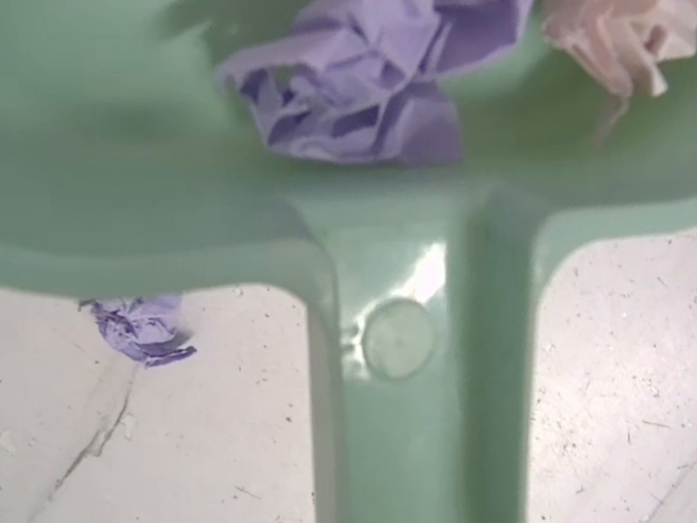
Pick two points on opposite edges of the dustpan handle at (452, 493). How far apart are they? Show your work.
Real span ~ 2.6 cm
Endpoints: (317, 496), (525, 492)
Apparent span = sqrt((525 - 317)**2 + (496 - 492)**2) = 208 px
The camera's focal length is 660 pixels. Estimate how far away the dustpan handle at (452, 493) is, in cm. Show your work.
Distance = focal length * real span / apparent span = 660 * 2.6 / 208 = 8.2 cm
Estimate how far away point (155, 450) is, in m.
0.297
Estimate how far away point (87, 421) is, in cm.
29.6
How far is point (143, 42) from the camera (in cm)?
9.0
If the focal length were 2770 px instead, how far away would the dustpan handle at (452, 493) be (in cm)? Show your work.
Distance = focal length * real span / apparent span = 2770 * 2.6 / 208 = 34.6 cm
